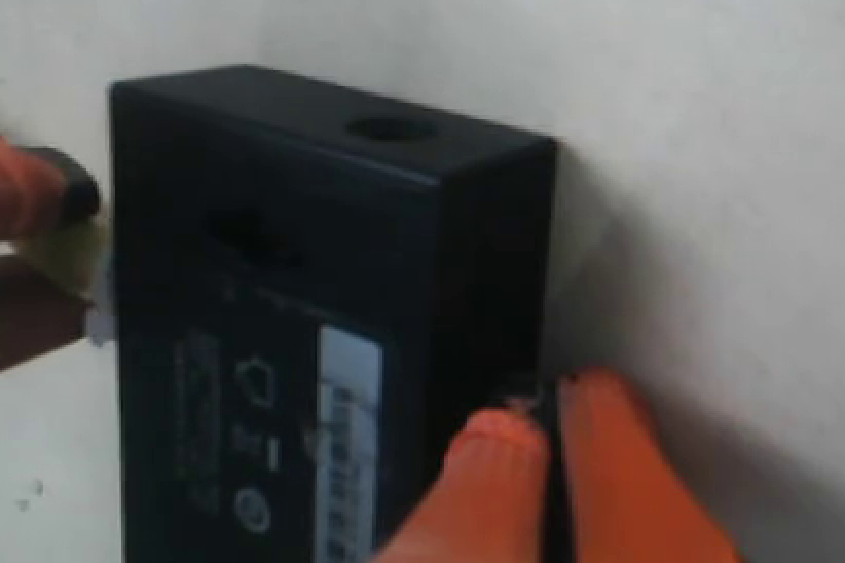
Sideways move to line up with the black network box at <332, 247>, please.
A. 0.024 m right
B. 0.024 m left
B.
